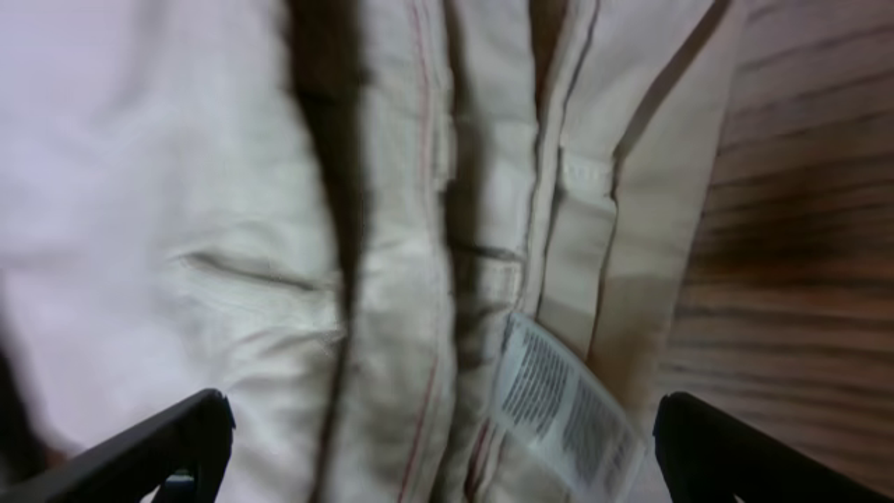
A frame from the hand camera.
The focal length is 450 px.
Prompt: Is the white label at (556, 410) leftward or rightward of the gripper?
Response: Right

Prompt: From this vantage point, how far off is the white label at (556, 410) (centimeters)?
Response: 13.6 centimetres

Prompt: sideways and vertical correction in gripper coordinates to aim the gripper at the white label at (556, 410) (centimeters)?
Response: 3.4 centimetres to the right, 3.0 centimetres down

